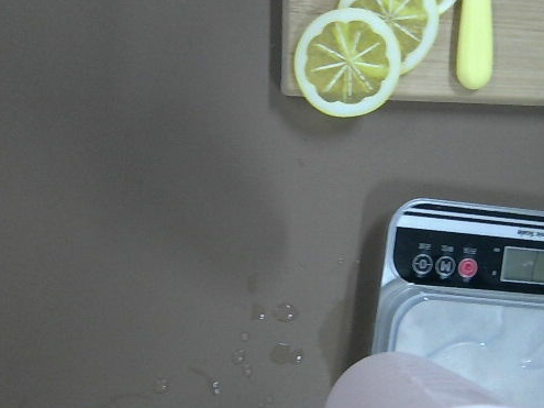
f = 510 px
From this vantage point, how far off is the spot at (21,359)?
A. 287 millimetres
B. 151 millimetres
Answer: A.
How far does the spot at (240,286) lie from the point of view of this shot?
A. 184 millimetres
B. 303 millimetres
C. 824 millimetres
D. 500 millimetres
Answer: B.
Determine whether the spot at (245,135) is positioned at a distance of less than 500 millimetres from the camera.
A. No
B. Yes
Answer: B.
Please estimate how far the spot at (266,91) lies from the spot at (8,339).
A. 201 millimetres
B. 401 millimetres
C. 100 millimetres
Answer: A.
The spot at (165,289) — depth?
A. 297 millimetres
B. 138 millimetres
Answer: A.
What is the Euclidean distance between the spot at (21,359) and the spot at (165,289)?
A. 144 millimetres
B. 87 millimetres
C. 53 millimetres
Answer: B.
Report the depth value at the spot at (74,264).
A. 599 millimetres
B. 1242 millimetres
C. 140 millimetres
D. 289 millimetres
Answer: D.
